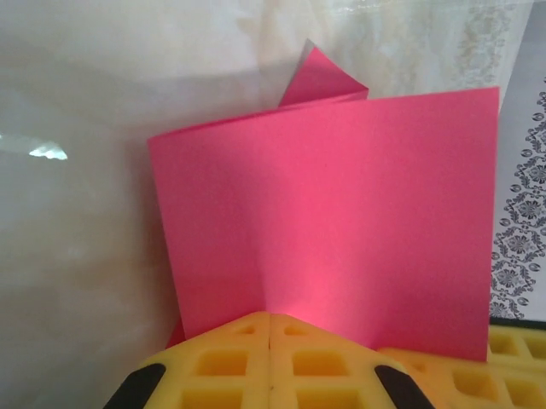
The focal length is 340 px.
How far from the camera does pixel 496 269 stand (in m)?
0.567

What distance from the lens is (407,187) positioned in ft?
0.273

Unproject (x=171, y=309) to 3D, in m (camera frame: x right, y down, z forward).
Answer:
(-0.024, 0.026, 0.084)

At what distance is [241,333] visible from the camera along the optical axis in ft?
0.254

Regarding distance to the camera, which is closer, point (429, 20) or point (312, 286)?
point (312, 286)

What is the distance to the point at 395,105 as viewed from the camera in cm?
7.9

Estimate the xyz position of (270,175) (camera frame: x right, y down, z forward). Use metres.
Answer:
(0.001, -0.008, 0.079)

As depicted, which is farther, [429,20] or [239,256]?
[429,20]

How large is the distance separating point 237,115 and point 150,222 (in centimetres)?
3.4

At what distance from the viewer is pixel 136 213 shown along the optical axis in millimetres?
70

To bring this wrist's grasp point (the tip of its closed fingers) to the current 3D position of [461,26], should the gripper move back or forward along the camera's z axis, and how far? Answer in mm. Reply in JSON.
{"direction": "forward", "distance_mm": 127}

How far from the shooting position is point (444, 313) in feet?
0.285

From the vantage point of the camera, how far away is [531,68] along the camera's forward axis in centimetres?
53.6

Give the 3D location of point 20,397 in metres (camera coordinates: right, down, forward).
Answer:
(-0.045, 0.035, 0.061)

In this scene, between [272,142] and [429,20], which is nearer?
[272,142]

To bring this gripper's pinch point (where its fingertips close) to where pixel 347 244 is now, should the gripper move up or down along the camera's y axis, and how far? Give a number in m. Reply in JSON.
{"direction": "up", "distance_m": 0.025}

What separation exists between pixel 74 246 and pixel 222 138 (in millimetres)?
36

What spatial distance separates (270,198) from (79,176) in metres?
0.040

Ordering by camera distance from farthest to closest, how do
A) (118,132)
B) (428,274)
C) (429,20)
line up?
(429,20) > (428,274) > (118,132)

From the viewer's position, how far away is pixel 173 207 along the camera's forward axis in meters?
0.072

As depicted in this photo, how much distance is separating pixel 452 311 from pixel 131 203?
82mm

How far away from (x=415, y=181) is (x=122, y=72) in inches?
2.71

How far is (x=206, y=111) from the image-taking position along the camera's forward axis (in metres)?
0.077

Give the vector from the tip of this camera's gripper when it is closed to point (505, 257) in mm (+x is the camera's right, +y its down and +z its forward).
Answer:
(400, 51, 466)

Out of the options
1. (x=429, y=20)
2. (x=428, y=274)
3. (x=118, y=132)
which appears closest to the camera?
(x=118, y=132)

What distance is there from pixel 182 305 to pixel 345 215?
0.046 metres

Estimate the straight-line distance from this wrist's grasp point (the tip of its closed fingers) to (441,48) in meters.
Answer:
0.197
